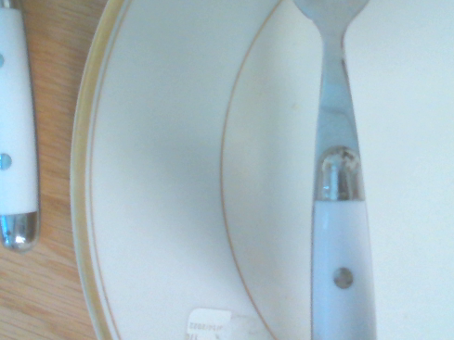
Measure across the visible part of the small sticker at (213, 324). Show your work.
Physical size ≈ 1.4 cm
Opposite edges: (188, 324), (228, 324)
Apparent size = 228 - 188 = 40 px
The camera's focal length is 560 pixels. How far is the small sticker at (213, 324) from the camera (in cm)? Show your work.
Distance = focal length * physical size / apparent size = 560 * 1.4 / 40 = 19.6 cm
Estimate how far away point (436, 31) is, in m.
0.192
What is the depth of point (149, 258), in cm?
18.0
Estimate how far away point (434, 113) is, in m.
0.192
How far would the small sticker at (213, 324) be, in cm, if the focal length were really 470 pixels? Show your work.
Distance = focal length * physical size / apparent size = 470 * 1.4 / 40 = 16.4 cm
